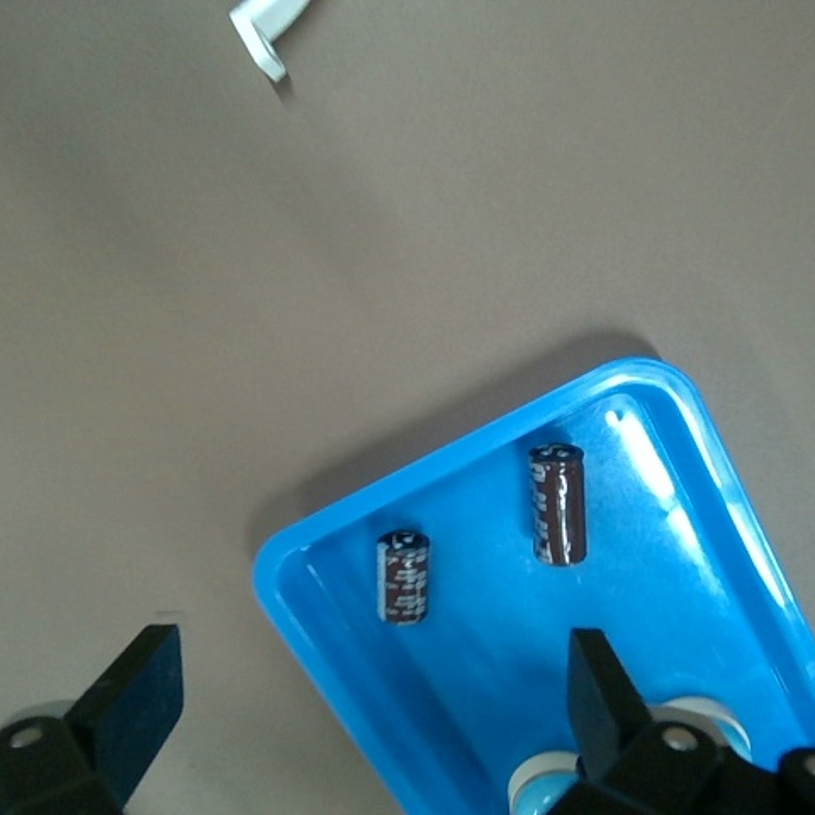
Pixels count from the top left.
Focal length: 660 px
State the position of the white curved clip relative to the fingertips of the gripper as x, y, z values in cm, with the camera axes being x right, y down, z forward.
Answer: -6.1, -24.5, 14.3
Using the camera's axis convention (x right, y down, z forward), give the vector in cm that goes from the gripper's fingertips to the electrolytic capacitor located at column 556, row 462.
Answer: 8.2, -3.8, 17.5
